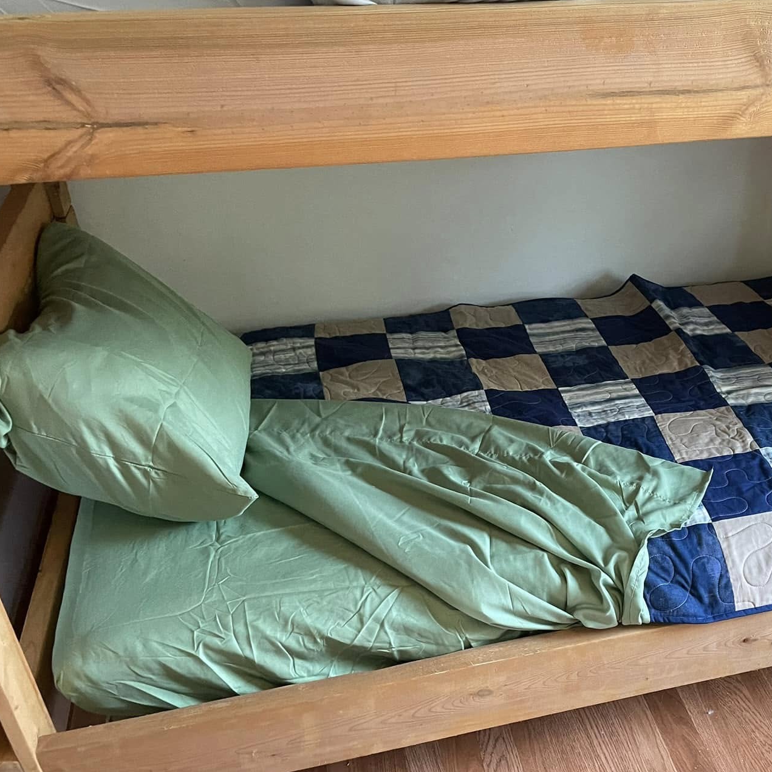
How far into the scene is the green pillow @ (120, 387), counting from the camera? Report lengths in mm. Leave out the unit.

1670

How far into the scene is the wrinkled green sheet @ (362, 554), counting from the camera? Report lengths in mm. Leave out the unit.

1851

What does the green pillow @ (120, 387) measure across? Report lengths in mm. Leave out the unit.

422

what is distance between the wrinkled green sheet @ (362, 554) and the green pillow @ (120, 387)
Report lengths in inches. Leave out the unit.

15.8

